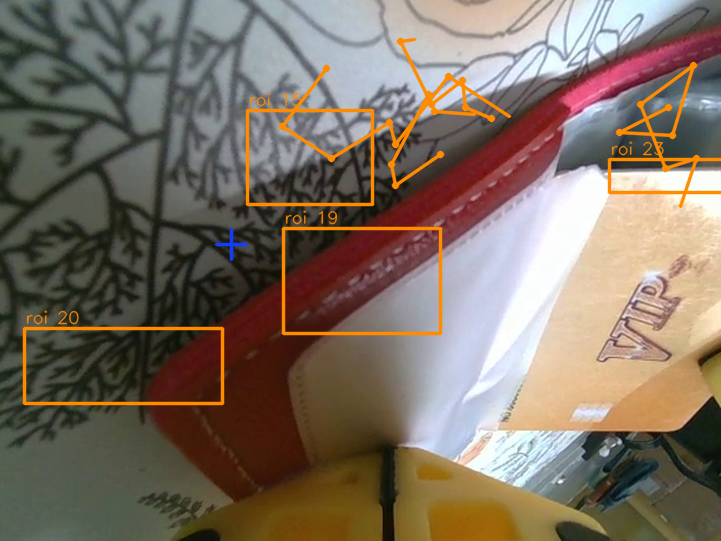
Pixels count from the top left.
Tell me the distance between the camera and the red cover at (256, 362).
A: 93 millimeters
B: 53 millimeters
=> B
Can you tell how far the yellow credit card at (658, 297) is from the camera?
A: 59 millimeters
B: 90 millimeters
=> B
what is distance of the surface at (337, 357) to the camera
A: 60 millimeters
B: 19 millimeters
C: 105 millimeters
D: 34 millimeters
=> A
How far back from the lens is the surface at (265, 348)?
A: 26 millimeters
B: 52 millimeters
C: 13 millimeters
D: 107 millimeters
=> B
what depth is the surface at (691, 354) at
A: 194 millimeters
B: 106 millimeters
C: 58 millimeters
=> B
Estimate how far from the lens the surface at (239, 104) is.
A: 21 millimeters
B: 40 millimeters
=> B
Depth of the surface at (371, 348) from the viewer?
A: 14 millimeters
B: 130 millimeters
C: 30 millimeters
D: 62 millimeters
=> D
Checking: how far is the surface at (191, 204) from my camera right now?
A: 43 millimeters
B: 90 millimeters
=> A
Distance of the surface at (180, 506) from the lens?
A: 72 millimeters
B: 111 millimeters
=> A
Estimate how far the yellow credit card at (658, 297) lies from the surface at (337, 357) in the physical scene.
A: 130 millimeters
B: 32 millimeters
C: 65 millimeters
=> C
